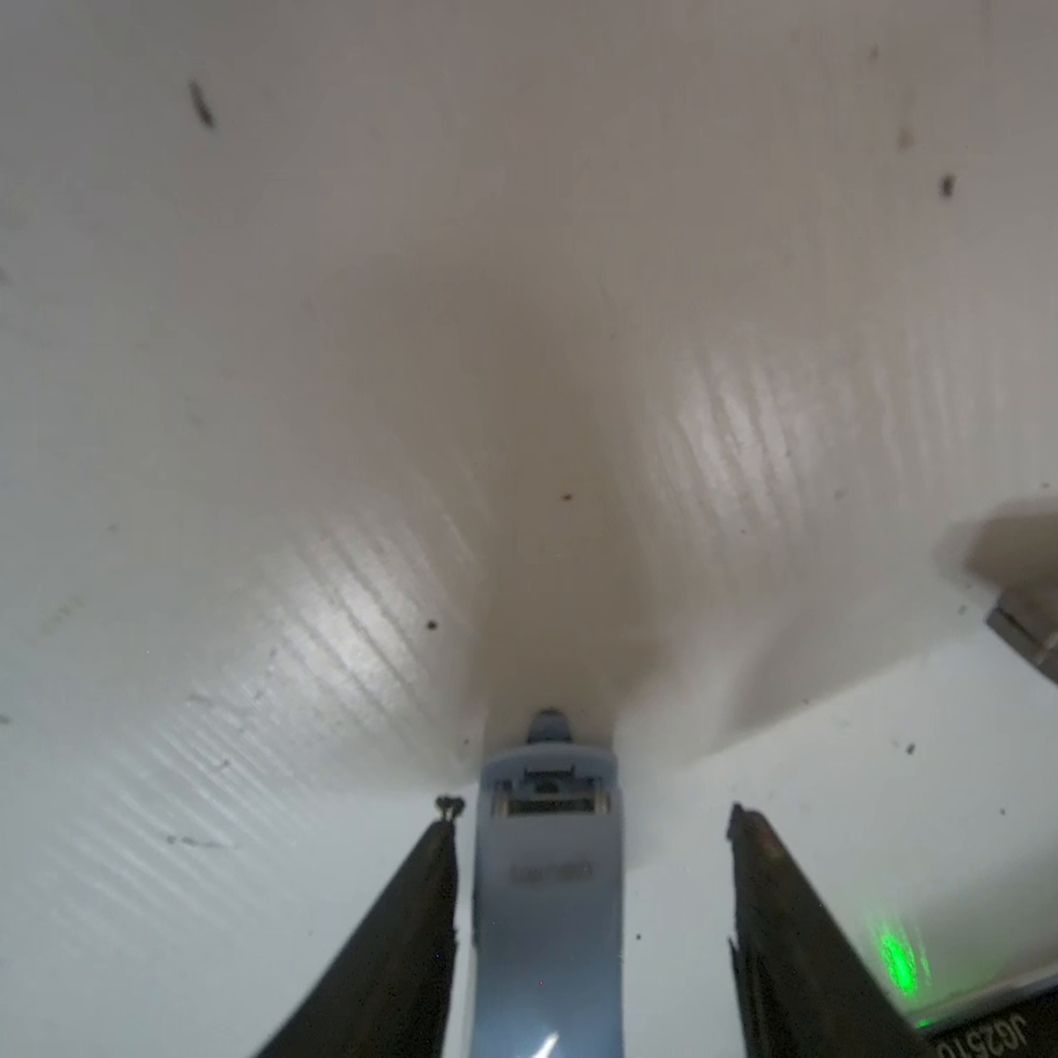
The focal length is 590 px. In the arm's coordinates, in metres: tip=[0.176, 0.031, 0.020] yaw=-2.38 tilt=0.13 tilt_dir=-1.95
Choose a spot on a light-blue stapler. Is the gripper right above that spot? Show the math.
Light-blue stapler: pixel (547, 871)
Spot straight below the gripper: (590, 855)
Gap right in the image ~ -0.006 m
Gap up in the image ~ 0.005 m (measured parallel to the ground, though from here the point appears below the landing spot)
Image right, in the arm's axes = (cos(yaw), sin(yaw)) = (cos(-2.38), sin(-2.38)) = (-0.724, -0.690)
Image up, in the arm's axes = (-sin(yaw), cos(yaw)) = (0.690, -0.724)
Move = gap right * image right + gap up * image up = -0.006 * (-0.724, -0.690) + 0.005 * (0.690, -0.724) = (0.008, 0.001) m
Target = tip + move = (0.176, 0.031) + (0.008, 0.001) = (0.184, 0.032) m
Distance to move = sqrt(0.008**2 + 0.001**2) = 0.008 m
Lined up (within 0.02 m)? 0.008 < 0.02, so yes
